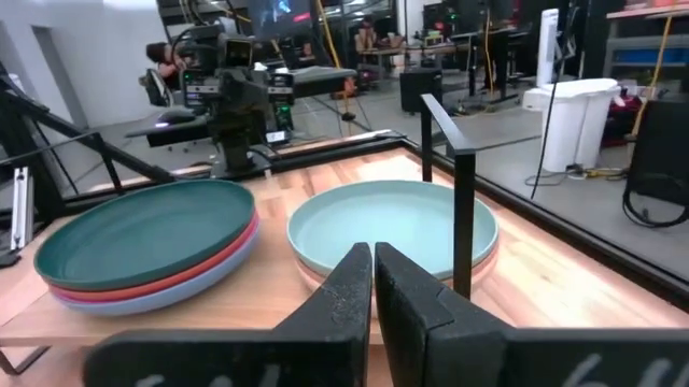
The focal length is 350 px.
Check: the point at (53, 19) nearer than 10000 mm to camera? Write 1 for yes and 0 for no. 1
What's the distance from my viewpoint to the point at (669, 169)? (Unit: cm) 181.0 cm from the camera.
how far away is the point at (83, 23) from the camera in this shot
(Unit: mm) Somewhere near 4297 mm.
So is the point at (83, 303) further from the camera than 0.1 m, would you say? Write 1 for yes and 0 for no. 1
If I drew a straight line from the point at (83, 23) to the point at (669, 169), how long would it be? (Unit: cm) They're about 589.7 cm apart.
